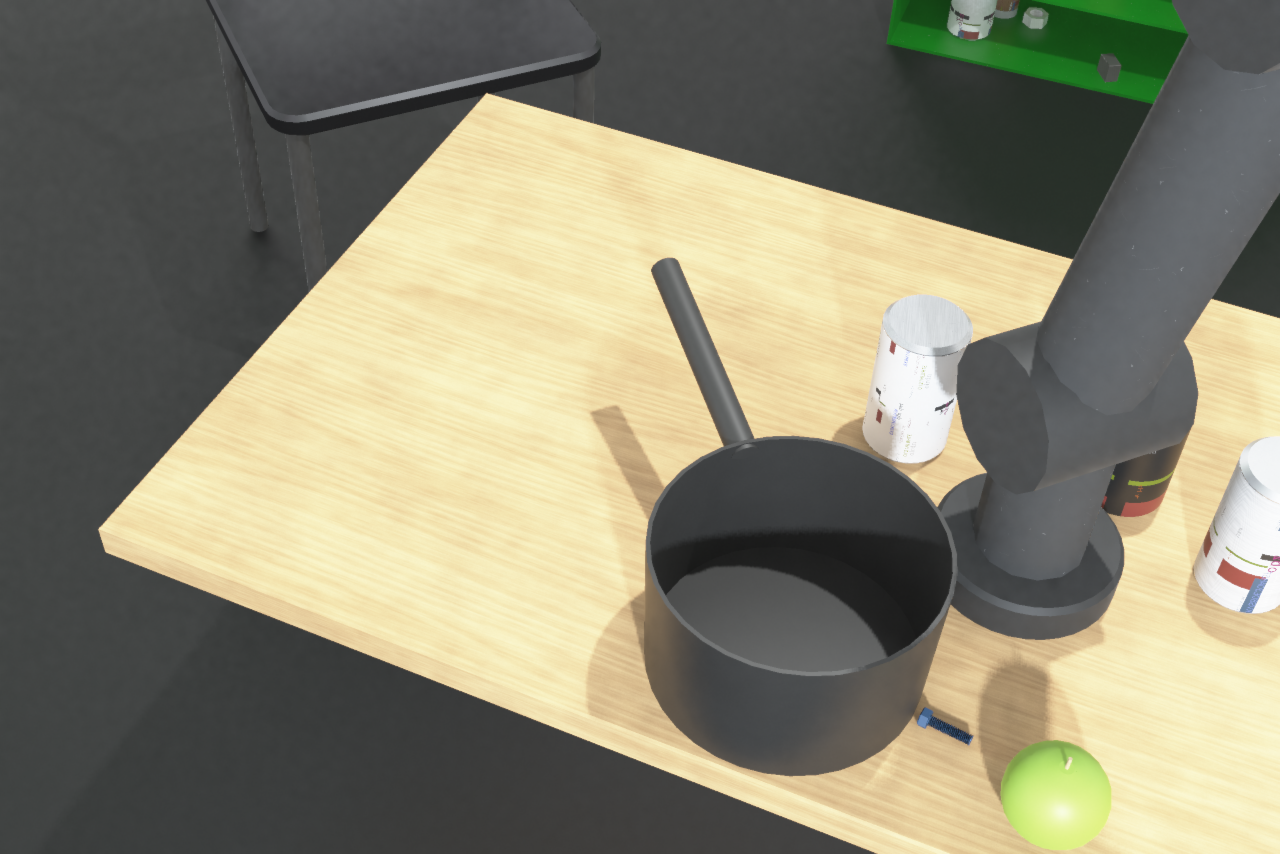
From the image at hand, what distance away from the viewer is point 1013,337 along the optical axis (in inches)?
40.47

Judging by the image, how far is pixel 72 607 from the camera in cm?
200.0

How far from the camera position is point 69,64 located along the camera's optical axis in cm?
281.3

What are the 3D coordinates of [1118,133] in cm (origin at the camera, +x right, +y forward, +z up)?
(81.5, 277.2, 50.0)

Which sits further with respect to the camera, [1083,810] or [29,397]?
[29,397]

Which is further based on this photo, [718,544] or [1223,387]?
[1223,387]

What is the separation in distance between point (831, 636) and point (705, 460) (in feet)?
0.513

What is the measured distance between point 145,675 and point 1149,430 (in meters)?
1.315

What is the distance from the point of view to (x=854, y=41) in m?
2.945

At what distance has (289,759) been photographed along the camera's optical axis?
1860mm

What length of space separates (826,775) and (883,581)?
0.163 metres

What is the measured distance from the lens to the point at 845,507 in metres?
1.144

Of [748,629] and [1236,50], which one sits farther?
[748,629]

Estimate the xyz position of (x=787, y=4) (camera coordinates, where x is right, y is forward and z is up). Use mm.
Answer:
(274, 3026, 785)

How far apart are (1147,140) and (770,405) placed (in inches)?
18.99

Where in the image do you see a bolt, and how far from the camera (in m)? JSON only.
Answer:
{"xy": [942, 726], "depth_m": 1.079}

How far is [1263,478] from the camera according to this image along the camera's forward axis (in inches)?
42.94

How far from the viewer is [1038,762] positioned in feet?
3.291
